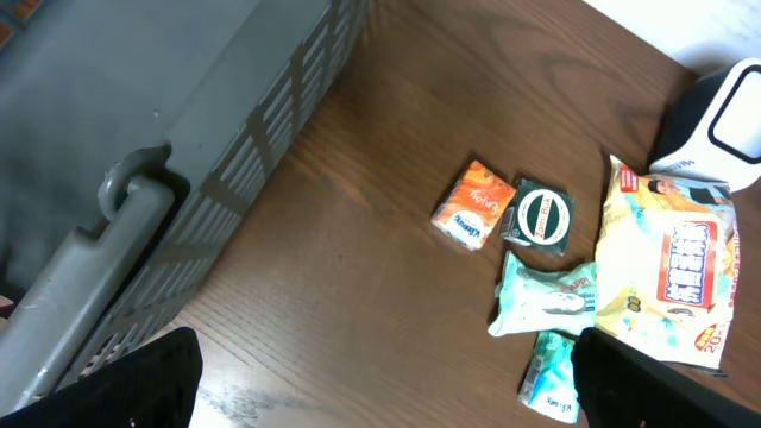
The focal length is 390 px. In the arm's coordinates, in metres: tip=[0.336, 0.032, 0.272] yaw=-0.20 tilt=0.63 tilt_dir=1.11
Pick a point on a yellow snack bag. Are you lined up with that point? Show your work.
Yellow snack bag: pixel (667, 256)
Spot straight below the gripper: (325, 293)
Gap right in the picture ~ 0.329 m
Gap up in the picture ~ 0.039 m
Picture right, in the arm's axes = (cos(yaw), sin(yaw)) = (cos(-0.20), sin(-0.20)) = (0.980, -0.199)
Picture up, in the arm's axes = (-sin(yaw), cos(yaw)) = (0.199, 0.980)
Move = gap right * picture right + gap up * picture up = 0.329 * (0.980, -0.199) + 0.039 * (0.199, 0.980) = (0.330, -0.027) m
Target = tip + move = (0.336, 0.032) + (0.330, -0.027) = (0.666, 0.005) m
Length of the move = sqrt(0.330**2 + (-0.027)**2) = 0.331 m
Lined up (within 0.02 m)? 0.331 >= 0.02, so no
